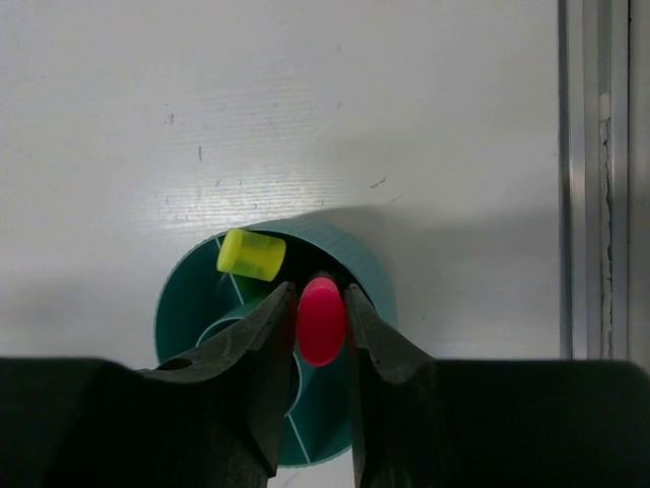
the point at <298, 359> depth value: 19.9 cm
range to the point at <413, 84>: 28.1 cm
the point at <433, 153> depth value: 28.4 cm
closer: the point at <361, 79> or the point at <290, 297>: the point at <290, 297>
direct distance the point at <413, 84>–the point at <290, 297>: 20.5 cm
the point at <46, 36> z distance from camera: 34.2 cm
